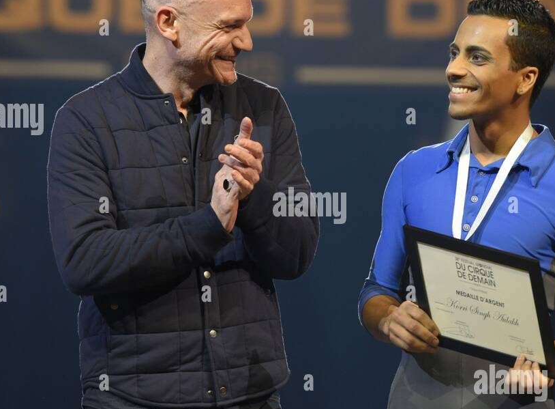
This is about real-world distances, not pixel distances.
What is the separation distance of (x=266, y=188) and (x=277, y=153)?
0.76 feet

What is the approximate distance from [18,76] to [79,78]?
0.23m

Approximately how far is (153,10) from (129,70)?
17 cm

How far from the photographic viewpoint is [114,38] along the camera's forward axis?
3979 mm

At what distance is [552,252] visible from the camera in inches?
106

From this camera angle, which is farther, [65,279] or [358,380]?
[358,380]

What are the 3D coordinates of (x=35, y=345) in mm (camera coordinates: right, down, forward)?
(-921, 539, 3937)

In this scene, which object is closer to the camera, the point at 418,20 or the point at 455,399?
the point at 455,399

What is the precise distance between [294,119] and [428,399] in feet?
5.23

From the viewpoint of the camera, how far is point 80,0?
13.1 feet

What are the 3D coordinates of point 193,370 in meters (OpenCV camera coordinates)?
(-0.21, 0.40, 2.51)

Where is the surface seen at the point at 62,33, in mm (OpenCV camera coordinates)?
(-820, -652, 3974)

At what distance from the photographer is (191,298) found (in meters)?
2.55

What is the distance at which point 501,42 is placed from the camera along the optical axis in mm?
2822

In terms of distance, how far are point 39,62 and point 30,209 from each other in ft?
1.83

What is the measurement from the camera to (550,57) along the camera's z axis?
2.87 meters

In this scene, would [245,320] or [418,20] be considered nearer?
[245,320]

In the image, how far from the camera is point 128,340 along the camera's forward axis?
2525 mm

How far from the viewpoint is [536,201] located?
2712 mm

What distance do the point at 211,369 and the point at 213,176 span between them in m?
0.48

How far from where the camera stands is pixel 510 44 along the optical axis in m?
2.82
